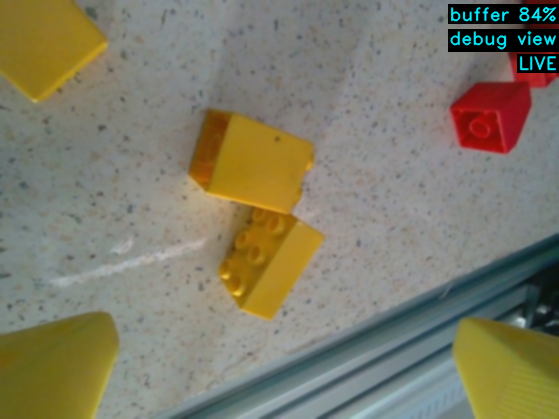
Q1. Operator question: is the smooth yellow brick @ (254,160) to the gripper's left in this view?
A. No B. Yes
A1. B. Yes

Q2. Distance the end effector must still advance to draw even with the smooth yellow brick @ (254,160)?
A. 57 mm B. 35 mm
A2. A. 57 mm

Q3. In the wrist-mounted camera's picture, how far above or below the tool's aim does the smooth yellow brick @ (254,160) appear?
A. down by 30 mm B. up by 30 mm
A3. B. up by 30 mm

